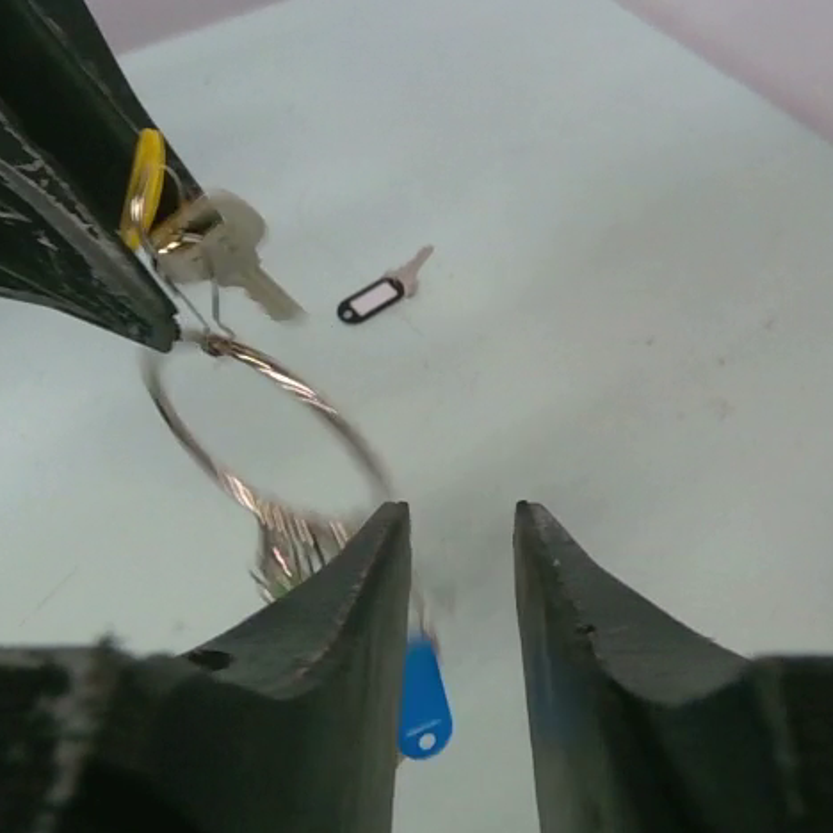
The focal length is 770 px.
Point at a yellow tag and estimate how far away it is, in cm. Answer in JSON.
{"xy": [146, 177], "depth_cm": 15.7}
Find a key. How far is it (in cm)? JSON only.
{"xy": [210, 235], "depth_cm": 16.7}
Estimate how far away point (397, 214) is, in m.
0.550
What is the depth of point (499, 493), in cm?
43.2
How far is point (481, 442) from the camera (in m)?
0.450
